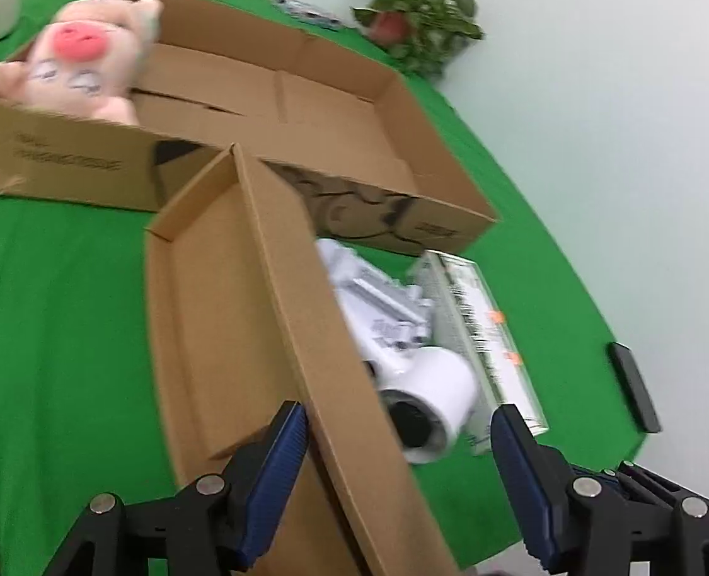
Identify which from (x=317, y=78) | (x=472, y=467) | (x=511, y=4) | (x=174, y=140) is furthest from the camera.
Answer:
(x=511, y=4)

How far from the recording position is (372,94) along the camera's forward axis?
562 mm

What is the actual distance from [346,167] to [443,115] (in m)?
0.600

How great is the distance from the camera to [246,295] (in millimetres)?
169

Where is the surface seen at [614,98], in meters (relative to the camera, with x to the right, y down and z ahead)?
(0.538, -0.419, 0.617)

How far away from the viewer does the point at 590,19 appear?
642 mm

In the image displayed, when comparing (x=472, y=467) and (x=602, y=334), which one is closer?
(x=472, y=467)

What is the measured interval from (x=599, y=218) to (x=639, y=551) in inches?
30.49

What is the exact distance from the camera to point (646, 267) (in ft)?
1.875

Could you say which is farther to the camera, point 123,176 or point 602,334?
point 602,334

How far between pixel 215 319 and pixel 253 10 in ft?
2.788

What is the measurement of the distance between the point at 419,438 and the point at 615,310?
61.3 centimetres

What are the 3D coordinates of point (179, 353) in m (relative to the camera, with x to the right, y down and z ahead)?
(-0.089, 0.032, 0.180)

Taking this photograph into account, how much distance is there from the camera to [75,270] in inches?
7.42

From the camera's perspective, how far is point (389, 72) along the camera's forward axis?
536mm

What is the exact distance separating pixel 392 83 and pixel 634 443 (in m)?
0.654

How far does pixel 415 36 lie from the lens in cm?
93.7

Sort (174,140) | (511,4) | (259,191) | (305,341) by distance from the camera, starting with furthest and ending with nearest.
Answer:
(511,4), (174,140), (259,191), (305,341)

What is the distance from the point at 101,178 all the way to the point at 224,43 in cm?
35.1

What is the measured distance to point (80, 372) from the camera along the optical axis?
0.160 m

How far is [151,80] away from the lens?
1.083 ft

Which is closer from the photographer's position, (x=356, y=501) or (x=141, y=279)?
(x=356, y=501)

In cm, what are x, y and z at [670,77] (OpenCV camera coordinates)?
(62.0, -44.8, 50.0)
